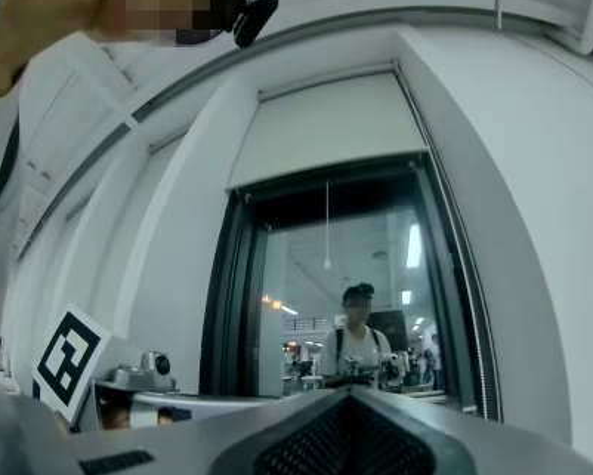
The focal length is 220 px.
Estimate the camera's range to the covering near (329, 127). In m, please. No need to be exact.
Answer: 0.85 m
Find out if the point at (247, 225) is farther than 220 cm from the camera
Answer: no
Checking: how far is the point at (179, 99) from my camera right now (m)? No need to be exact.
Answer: 1.29 m
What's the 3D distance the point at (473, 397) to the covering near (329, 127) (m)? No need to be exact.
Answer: 0.98 m
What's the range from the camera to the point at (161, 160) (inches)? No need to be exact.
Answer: 52 in
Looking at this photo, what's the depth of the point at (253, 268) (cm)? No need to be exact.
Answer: 87 cm
